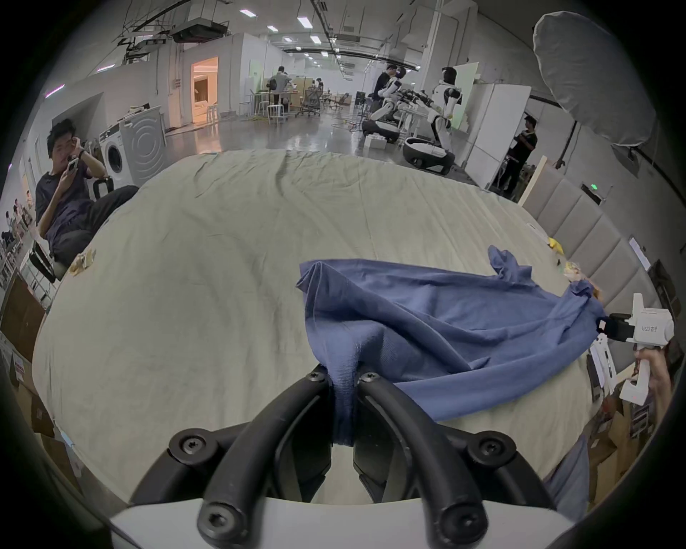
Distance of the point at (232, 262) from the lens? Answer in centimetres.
32.0

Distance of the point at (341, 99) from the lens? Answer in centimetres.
467.0

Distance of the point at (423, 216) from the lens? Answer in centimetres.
52.4

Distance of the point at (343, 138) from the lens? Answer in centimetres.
310.7

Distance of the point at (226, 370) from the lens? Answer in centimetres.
21.1

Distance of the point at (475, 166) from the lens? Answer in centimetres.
244.6

